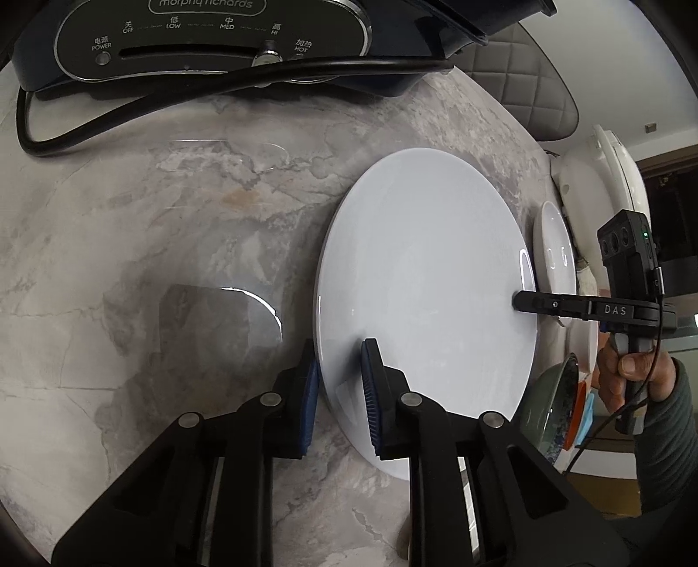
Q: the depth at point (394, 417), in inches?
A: 2.9 in.
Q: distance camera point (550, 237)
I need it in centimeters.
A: 30.3 cm, roughly.
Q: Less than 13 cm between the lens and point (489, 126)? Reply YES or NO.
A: NO
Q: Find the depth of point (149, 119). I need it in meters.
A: The camera is 0.093 m from point (149, 119).
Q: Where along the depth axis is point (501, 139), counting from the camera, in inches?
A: 10.1 in or so.
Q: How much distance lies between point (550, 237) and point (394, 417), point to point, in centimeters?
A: Around 38.3 cm, point to point.
